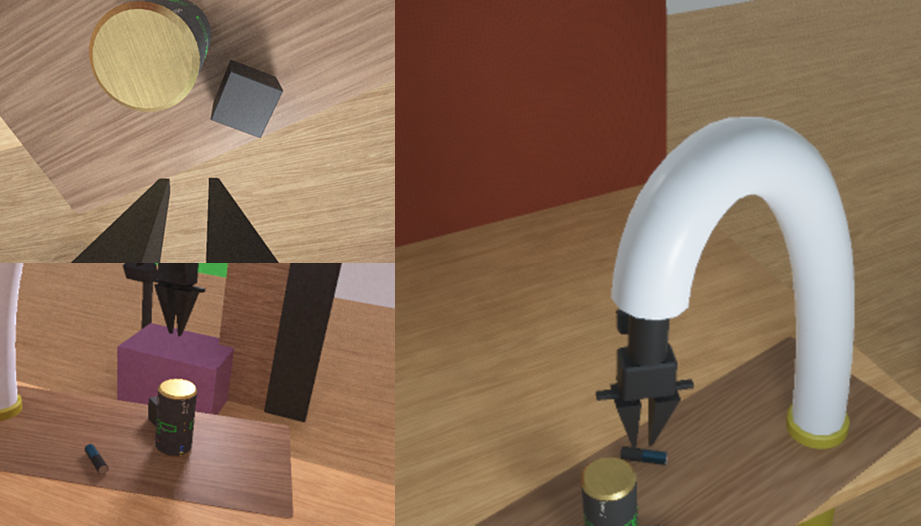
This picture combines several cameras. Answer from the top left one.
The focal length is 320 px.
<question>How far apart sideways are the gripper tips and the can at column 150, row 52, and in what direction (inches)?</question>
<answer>Left by 1.1 inches</answer>
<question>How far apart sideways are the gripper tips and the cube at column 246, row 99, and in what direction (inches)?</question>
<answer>Right by 1.5 inches</answer>
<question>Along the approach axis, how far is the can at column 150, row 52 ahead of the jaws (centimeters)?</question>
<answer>7.8 centimeters</answer>
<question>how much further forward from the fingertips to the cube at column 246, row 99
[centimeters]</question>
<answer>14.7 centimeters</answer>
